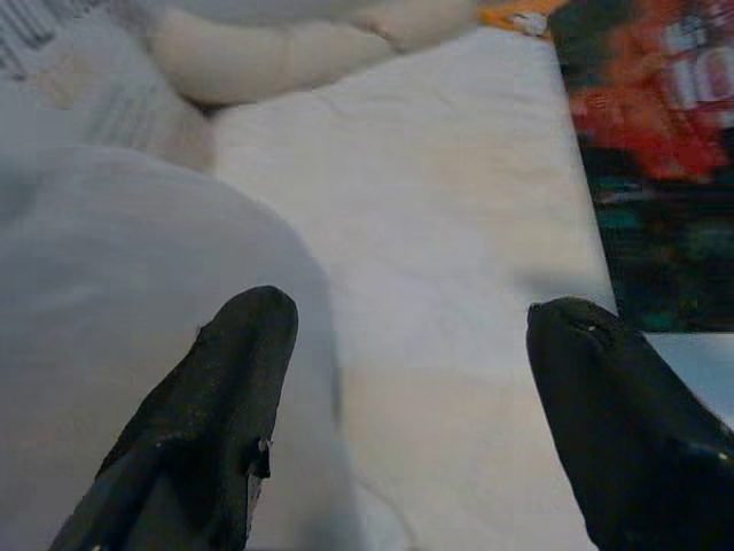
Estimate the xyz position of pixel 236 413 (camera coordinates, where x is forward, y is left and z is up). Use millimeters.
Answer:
(67, 19, -20)

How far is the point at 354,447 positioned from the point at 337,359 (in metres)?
0.084

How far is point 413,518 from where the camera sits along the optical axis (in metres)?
0.284

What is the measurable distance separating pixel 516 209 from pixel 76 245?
42.8cm

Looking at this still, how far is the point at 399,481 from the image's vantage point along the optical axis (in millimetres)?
302

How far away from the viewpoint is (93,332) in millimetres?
180

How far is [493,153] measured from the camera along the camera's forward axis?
0.623 meters

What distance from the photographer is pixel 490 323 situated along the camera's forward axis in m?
0.393

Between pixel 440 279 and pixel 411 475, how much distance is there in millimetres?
196

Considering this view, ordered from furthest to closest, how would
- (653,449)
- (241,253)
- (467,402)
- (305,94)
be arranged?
(305,94) > (467,402) > (241,253) > (653,449)

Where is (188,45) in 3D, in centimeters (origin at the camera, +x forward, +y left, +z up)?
(91.1, 35.6, 45.9)

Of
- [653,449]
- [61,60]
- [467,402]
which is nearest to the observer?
[653,449]

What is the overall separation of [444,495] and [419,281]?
20.8 centimetres

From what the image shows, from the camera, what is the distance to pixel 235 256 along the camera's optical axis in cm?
28.4

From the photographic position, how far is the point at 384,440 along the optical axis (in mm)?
326

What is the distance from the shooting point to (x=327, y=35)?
1001 millimetres

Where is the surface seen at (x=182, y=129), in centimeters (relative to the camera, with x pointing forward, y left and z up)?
(78.6, 31.6, 25.3)

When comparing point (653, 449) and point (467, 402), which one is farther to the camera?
point (467, 402)

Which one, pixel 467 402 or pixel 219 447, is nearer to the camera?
pixel 219 447

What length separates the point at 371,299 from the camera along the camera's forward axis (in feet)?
1.454

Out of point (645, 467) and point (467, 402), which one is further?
point (467, 402)
